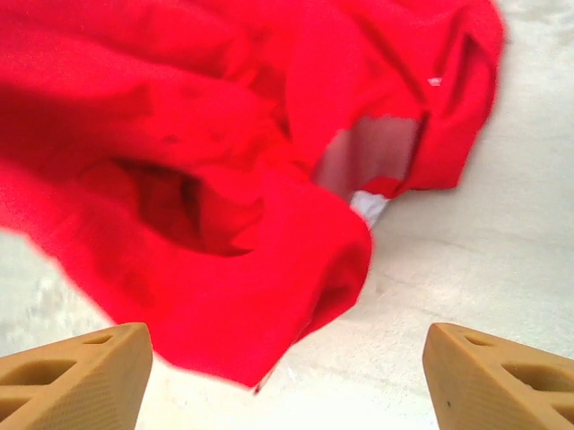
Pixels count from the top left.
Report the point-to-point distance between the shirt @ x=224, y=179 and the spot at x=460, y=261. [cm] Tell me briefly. 15.3 cm or so.
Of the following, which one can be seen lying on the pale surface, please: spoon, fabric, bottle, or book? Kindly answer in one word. Fabric
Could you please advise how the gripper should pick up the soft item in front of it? Please pinch a raised fold gently between the fingers and lift slowly so that it doesn't snag.
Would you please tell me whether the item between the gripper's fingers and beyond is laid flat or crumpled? It is crumpled, with loose folds and creases.
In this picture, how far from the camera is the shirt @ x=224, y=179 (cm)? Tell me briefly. Estimated at 22.4 cm.
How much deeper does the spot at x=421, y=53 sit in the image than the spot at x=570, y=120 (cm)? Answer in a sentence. It's 3.4 cm farther away.
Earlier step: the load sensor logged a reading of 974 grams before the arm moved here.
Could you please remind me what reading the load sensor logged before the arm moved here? The load sensor logged a reading of 974 grams.
